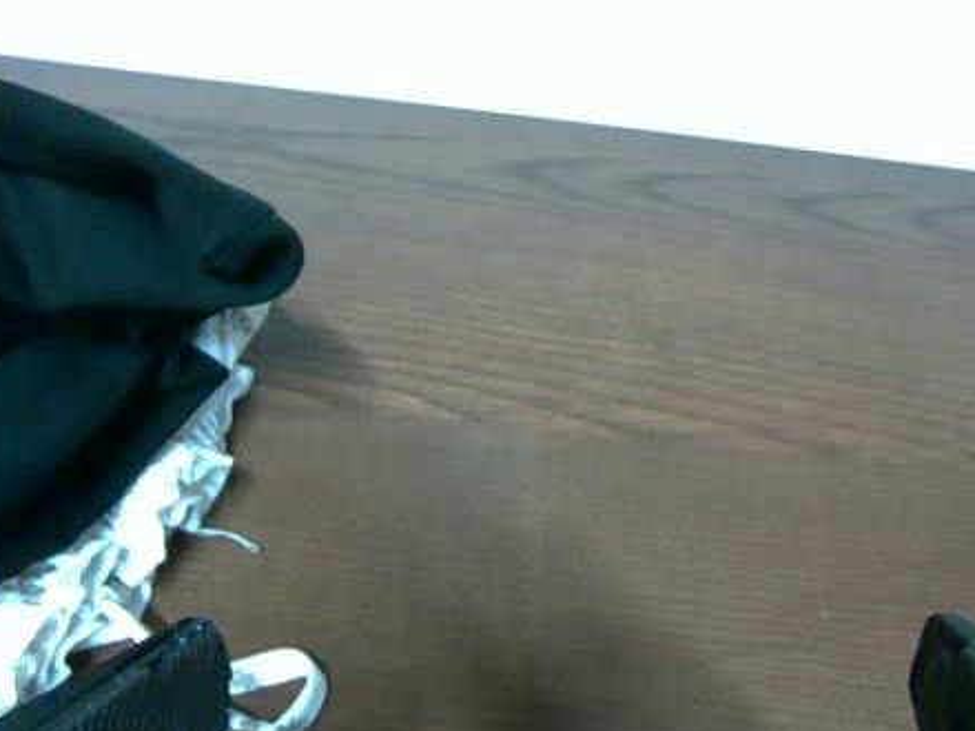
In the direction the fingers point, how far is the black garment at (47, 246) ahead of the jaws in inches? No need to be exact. 5
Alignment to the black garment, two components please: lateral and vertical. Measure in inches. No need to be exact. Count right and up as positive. [-5, 1]
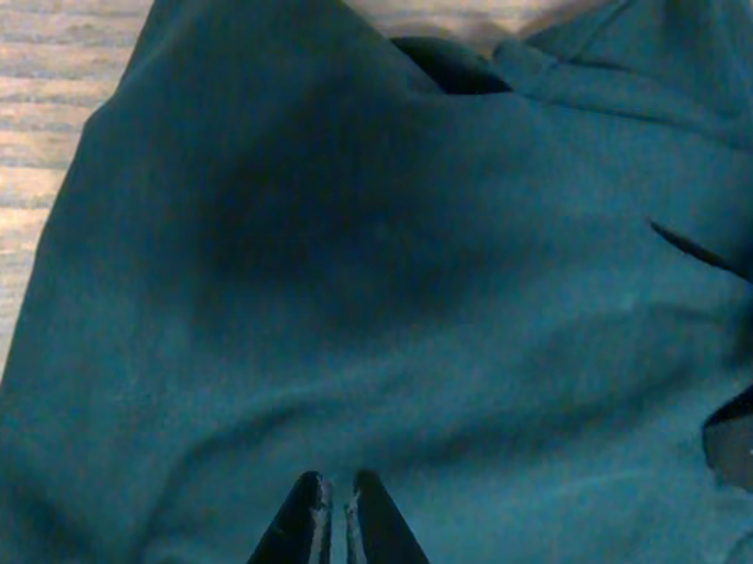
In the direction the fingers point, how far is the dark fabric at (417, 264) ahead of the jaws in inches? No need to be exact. 5
